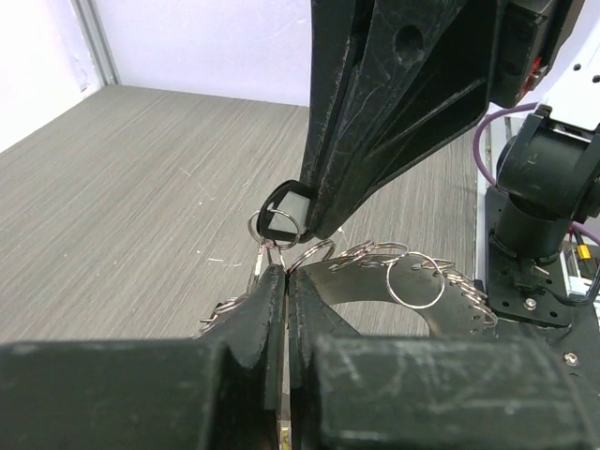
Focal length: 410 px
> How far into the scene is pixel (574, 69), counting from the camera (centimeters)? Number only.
33.2
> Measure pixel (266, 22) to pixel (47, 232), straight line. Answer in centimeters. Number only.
46.4
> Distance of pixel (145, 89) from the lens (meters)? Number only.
0.789
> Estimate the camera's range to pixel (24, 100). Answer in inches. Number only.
26.7
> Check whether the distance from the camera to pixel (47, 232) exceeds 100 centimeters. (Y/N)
N
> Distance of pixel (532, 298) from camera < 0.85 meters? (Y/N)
Y
